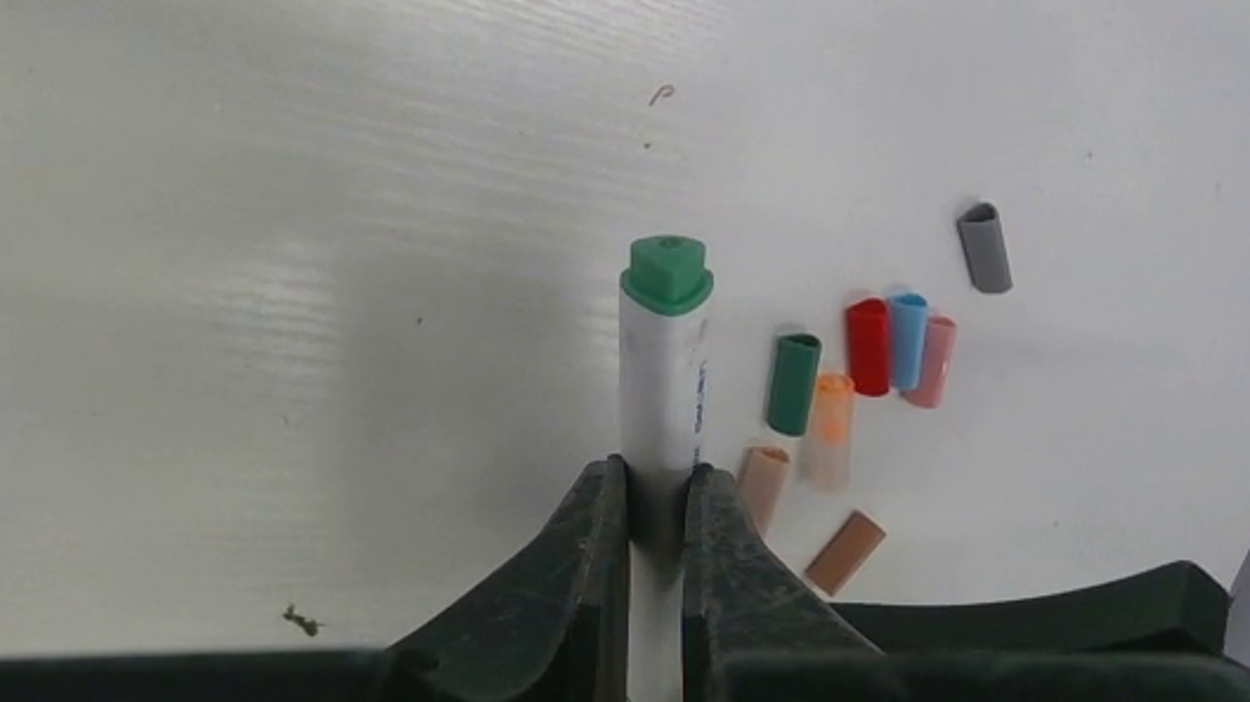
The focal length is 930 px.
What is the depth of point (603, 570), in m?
0.10
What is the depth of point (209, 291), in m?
0.19
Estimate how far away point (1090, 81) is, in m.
0.31
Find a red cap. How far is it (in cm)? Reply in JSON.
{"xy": [868, 336], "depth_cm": 28.9}
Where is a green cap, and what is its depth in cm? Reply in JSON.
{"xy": [669, 277], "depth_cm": 12.3}
